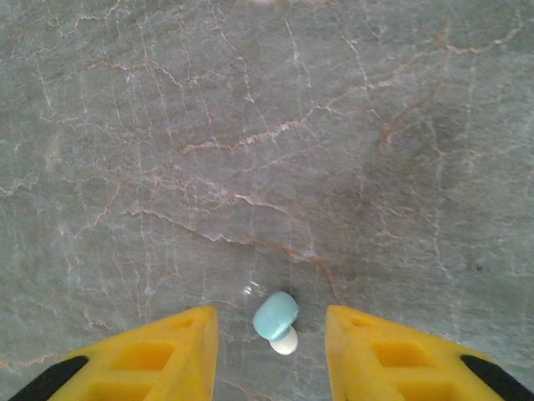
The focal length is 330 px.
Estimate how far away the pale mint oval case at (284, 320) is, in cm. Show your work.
True size ≈ 1.8 cm
Endpoints: (267, 339), (297, 307)
Size in the image = √((297 - 267)² + (339 - 307)²) = 44 px
Depth = focal length × true size / size in the image = 330 × 1.8 / 44 = 13.5 cm
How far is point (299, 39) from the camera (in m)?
0.123
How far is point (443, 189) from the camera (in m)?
0.113
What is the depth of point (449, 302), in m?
0.118
